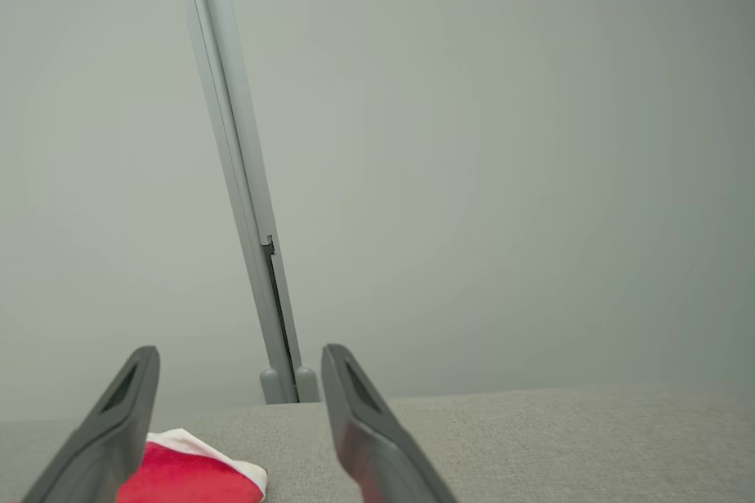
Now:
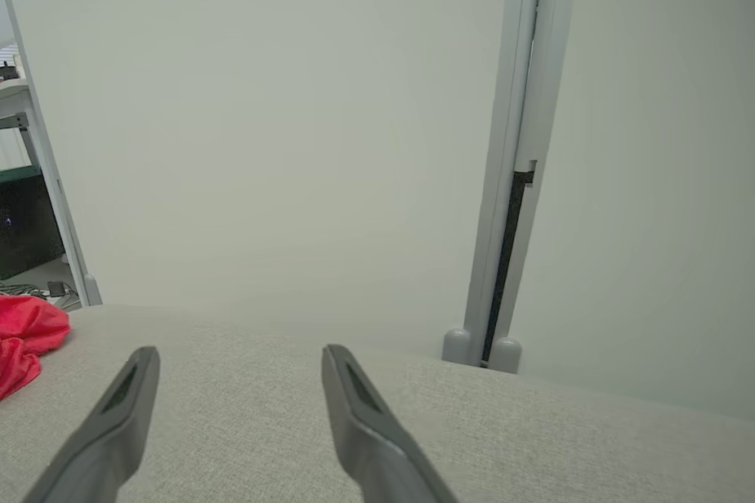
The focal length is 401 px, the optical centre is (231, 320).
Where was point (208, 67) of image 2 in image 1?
[6, 195]
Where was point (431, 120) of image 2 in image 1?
[193, 217]
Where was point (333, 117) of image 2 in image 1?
[122, 224]
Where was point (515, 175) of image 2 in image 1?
[263, 247]
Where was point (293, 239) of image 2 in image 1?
[120, 325]
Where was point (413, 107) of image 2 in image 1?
[177, 209]
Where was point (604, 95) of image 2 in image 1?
[298, 184]
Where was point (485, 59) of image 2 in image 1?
[215, 169]
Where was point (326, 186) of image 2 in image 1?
[133, 278]
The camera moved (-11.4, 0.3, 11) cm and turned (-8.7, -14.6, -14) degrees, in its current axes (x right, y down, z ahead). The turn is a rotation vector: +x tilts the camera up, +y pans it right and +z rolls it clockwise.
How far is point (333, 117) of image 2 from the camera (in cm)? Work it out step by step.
Same point in image 1: (122, 224)
Lens distortion: small
Corrected for the turn = (122, 224) rotated by (8.7, 14.6, 14) degrees = (257, 149)
Shift in x = 257 - 333 = -76 px
Pixels from centre = 257 - 231 = 26 px
Depth = (focal length · move right - pixels from centre · move ahead) / shift = (401 · (-11.4) - 26 · 11) / (-76) = (-4571.4 - 286) / (-76) = -4857.4 / (-76) = 63.9 cm
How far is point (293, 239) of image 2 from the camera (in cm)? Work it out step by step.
Same point in image 1: (120, 325)
Lens distortion: small
Corrected for the turn = (120, 325) rotated by (8.7, 14.6, 14) degrees = (233, 251)
Shift in x = 233 - 293 = -60 px
Pixels from centre = 233 - 231 = 2 px
Depth = (focal length · move right - pixels from centre · move ahead) / shift = (401 · (-11.4) - 2 · 11) / (-60) = (-4571.4 - 22) / (-60) = -4593.4 / (-60) = 76.6 cm
